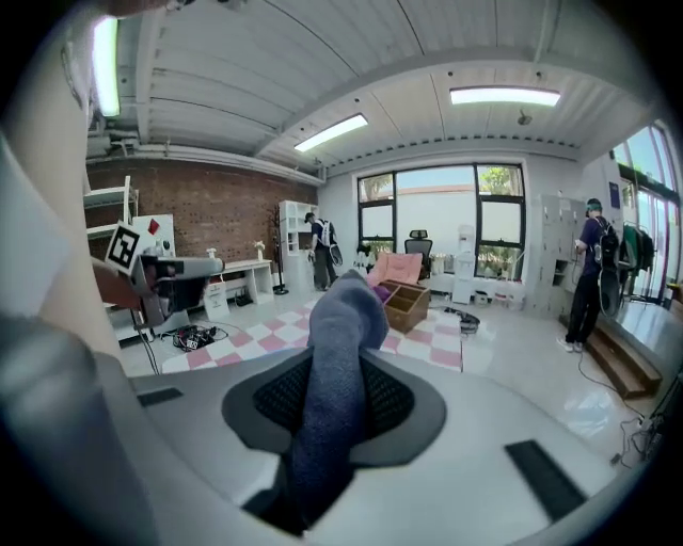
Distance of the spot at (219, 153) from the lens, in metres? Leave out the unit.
1.87
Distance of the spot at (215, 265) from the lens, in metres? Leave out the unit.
0.22
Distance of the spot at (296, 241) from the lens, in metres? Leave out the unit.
3.60
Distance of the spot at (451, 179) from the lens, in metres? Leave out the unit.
2.61
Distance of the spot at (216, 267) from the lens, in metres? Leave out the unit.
0.22
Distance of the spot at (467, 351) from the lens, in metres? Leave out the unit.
1.32
